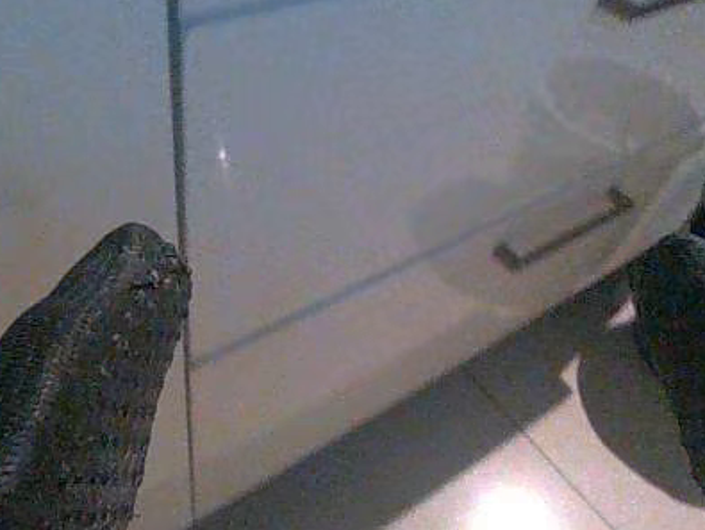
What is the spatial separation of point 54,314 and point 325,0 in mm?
297

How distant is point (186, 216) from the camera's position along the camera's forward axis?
37.9cm

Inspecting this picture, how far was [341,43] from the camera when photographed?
0.367 meters

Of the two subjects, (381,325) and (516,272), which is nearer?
(381,325)

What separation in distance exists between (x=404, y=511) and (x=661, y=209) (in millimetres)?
499

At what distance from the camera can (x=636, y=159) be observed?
2.514ft

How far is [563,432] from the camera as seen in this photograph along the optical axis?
90.6 centimetres

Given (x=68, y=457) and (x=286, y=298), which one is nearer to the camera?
(x=68, y=457)

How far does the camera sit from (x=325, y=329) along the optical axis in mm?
570

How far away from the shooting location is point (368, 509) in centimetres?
82.1

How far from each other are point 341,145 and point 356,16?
0.277ft

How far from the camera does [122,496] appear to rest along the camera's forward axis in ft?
0.266

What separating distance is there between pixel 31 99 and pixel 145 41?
0.051 m

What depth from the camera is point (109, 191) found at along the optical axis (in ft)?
1.092

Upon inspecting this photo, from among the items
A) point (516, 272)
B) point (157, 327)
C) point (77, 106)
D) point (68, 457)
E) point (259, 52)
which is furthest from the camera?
point (516, 272)

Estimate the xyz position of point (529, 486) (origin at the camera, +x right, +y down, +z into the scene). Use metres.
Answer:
(0.206, 0.258, 0.861)

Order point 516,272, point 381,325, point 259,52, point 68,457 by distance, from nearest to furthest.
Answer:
1. point 68,457
2. point 259,52
3. point 381,325
4. point 516,272

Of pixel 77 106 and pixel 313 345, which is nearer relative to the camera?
pixel 77 106

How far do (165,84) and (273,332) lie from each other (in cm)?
24.5

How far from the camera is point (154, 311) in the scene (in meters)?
0.090

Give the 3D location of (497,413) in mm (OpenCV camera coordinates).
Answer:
(179, 184, 912)

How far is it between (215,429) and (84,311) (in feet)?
1.652

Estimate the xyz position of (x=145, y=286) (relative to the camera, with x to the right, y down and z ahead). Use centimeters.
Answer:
(-2.5, 0.3, 8.8)
